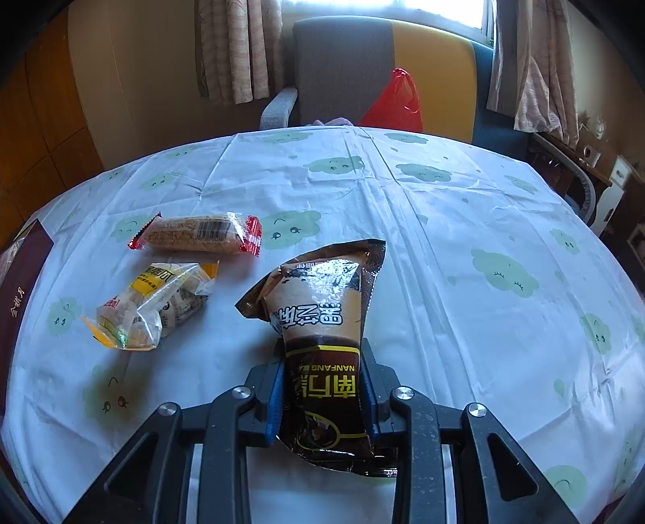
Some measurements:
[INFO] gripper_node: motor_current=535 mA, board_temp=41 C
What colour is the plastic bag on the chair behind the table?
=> The plastic bag is red.
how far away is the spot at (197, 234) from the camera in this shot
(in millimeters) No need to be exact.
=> 159 millimeters
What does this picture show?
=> It shows a robotic-style gripper holding a packaged snack over a cloth-covered table, with two other wrapped snacks nearby.
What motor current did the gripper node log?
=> The logged motor current was 535 mA.
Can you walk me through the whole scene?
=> A black gripper is closed around a brown snack packet on a round table covered with a pale cloth patterned with green cloud faces. Two smaller wrapped snacks lie to the left of the packet, and part of a dark box shows at the left edge. Behind the table are a chair with a grey, yellow and blue back, a bright window and checked curtains.
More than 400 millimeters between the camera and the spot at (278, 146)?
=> no
